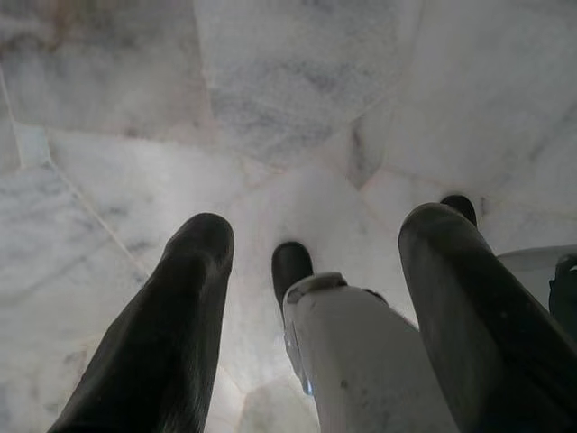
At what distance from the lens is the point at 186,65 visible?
554mm

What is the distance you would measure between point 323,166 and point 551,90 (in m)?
0.40

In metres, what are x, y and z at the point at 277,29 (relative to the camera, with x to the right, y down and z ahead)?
(-0.018, -0.290, 0.555)

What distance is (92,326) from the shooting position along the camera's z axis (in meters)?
0.60

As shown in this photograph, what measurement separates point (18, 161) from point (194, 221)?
0.62 m

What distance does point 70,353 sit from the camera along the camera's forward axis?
1.993 ft

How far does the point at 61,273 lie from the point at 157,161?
24.7cm

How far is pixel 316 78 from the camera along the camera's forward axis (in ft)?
1.87

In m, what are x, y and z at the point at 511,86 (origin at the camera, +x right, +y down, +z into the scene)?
(0.365, -0.214, 0.584)

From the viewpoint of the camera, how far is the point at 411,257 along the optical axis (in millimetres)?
97

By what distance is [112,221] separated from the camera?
58.2cm

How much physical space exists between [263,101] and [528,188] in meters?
0.47

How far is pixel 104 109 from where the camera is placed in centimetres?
55.8

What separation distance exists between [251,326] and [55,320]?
1.082 ft

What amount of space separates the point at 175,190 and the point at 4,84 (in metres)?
0.30

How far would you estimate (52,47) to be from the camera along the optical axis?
1.775ft

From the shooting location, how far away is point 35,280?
58.8 cm

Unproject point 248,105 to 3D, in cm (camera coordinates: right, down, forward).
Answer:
(-6.4, -17.5, 56.9)
